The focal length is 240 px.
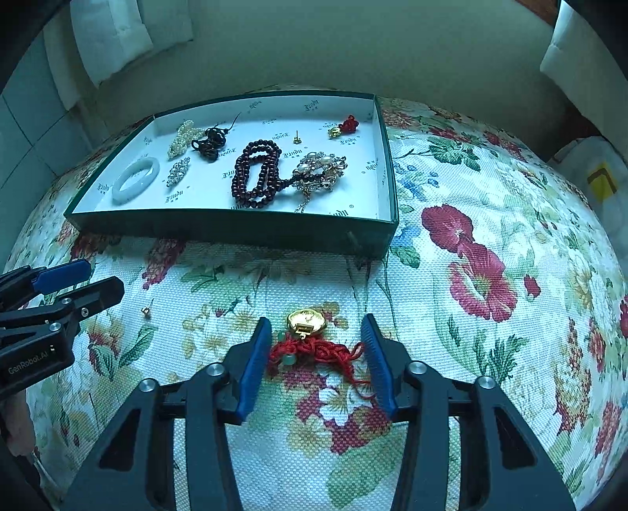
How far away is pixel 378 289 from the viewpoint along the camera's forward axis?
0.457 feet

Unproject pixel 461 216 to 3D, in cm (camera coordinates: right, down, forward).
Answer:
(11.9, -3.8, 17.0)

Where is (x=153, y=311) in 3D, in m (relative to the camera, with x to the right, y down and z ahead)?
(-0.110, 0.032, 0.133)

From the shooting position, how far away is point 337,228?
0.13 meters

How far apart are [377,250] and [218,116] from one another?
28.6 centimetres

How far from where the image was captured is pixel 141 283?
14.4 cm

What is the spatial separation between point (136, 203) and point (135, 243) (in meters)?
0.06

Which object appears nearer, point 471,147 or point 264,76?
point 471,147

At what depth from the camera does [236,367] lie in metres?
0.08

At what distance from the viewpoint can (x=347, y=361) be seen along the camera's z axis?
0.11m

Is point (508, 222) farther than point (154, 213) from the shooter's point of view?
Yes

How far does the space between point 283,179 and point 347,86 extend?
1.264 ft

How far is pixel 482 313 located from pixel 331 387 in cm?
10.6

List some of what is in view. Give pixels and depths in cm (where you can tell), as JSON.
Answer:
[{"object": "red knotted cord", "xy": [314, 342]}, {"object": "small gold ear stud", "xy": [146, 311], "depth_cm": 12.7}, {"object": "green box", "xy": [235, 228], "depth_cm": 14.1}]

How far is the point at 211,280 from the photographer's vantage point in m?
0.14

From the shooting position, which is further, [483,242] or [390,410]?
[483,242]

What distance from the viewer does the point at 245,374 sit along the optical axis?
73 millimetres

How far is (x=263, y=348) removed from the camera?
95mm
